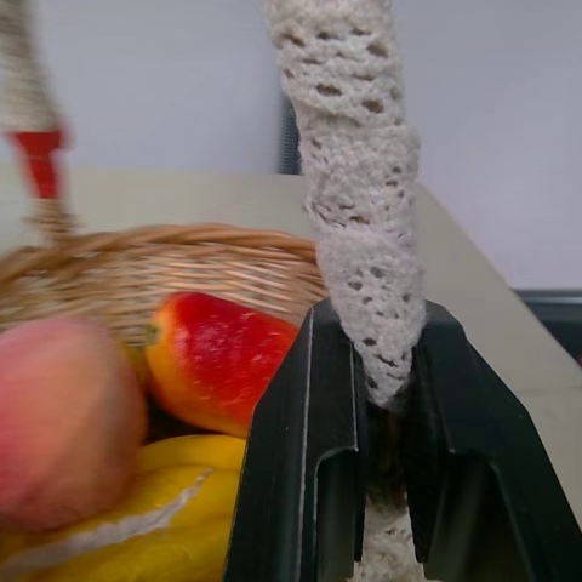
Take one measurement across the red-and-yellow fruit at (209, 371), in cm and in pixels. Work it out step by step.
Actual span ≈ 5.2 cm
Endpoints: (192, 423), (232, 304)
Apparent span = √((232 - 192)² + (423 - 304)²) = 126 px
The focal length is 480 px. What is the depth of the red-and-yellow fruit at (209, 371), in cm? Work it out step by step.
Depth = focal length · actual span / apparent span = 480 · 5.2 / 126 = 19.8 cm
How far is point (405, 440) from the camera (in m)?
0.07
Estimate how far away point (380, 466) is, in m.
0.07
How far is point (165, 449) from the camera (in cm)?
18.4
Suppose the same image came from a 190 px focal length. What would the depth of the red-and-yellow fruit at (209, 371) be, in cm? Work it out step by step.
Depth = focal length · actual span / apparent span = 190 · 5.2 / 126 = 7.8 cm
